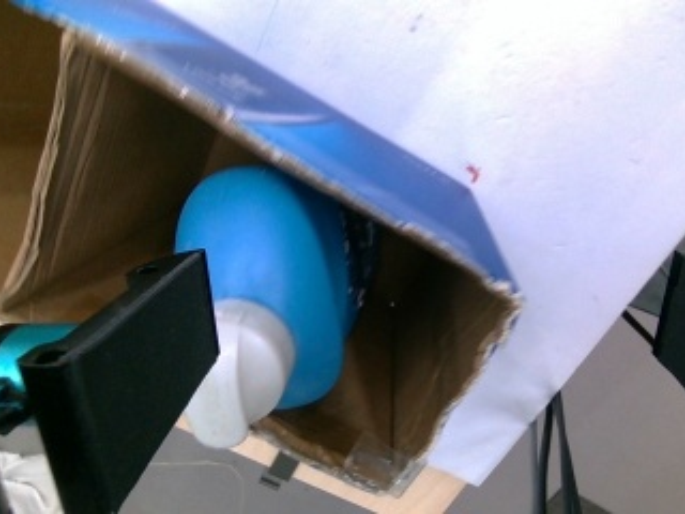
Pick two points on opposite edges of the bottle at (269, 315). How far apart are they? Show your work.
Physical span ≈ 7.5 cm
Edges: (262, 167), (274, 409)
Apparent span = sqrt((274 - 262)^2 + (409 - 167)^2) = 242 px
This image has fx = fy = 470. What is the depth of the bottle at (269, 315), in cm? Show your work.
Distance from the camera = focal length * physical span / apparent span = 470 * 7.5 / 242 = 14.6 cm
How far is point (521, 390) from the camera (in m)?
0.354
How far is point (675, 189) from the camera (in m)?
0.299
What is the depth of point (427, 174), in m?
0.257
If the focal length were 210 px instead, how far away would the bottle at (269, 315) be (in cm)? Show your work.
Distance from the camera = focal length * physical span / apparent span = 210 * 7.5 / 242 = 6.5 cm
